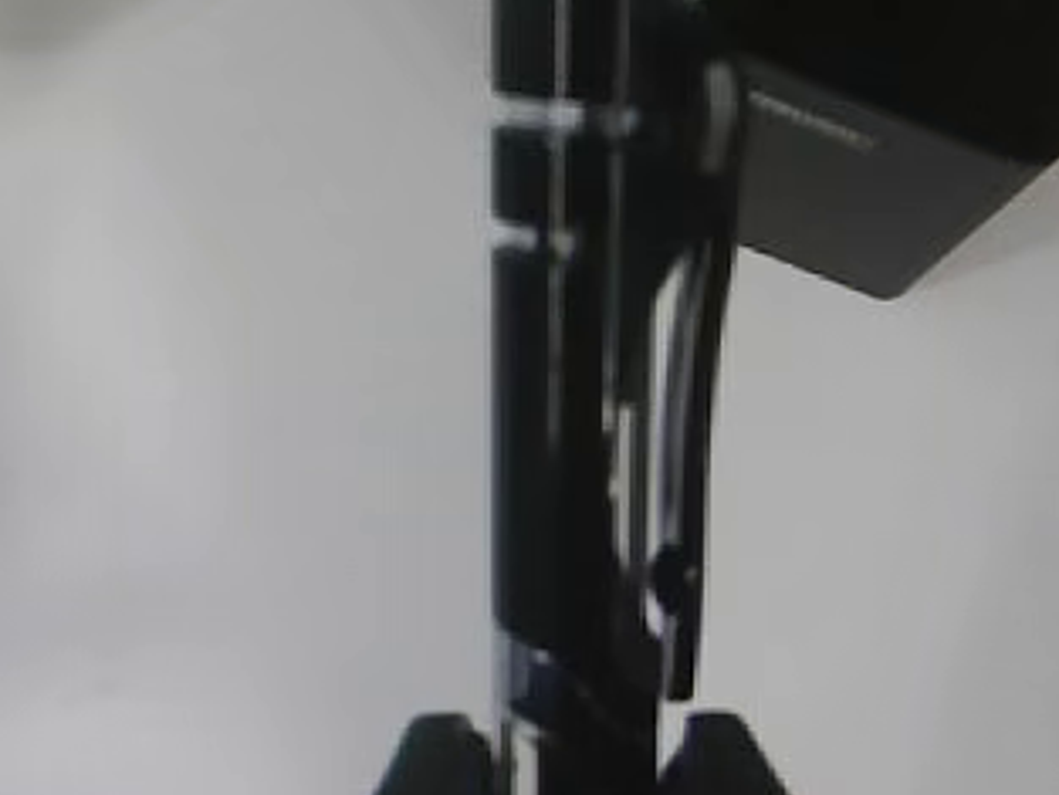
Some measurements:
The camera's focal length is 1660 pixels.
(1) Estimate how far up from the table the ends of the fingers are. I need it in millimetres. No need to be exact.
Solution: 207 mm
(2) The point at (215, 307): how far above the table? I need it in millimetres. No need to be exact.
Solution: 0 mm
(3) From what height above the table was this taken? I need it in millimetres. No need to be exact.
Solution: 330 mm
